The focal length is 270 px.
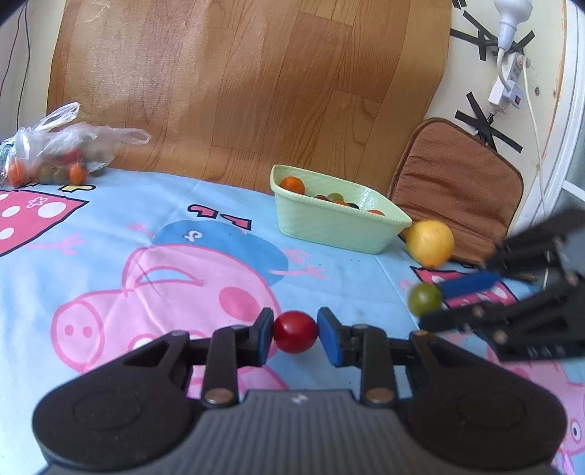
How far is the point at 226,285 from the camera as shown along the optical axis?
0.203 m

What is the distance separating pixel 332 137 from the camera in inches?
17.40

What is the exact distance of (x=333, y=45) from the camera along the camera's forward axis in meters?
0.338

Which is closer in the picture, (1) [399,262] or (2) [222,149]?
(1) [399,262]

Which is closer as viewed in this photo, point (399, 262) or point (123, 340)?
point (123, 340)

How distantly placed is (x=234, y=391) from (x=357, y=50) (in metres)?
0.466

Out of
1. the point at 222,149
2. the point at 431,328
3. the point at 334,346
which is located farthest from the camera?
the point at 222,149

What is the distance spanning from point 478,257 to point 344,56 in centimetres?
40.5

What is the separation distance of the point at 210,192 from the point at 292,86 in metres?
0.215

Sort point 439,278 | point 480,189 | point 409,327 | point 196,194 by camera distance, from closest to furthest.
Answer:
point 409,327 < point 439,278 < point 196,194 < point 480,189

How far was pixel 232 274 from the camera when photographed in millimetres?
215

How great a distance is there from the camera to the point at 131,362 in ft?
0.224

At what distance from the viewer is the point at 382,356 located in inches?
3.05

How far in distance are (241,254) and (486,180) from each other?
0.536 metres

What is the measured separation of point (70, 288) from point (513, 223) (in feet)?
2.785

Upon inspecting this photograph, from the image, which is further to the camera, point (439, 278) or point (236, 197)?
point (236, 197)

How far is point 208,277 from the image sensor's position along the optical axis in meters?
0.205

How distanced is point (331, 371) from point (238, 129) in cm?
40.2

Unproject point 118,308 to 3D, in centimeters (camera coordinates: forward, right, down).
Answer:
(14.9, -11.9, 3.8)

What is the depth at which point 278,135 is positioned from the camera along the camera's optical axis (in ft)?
1.418

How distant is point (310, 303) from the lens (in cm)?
21.2

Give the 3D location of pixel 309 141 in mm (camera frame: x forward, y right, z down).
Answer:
(442, 18, -189)

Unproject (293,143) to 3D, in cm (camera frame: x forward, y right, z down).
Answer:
(44.2, -1.1, -18.4)
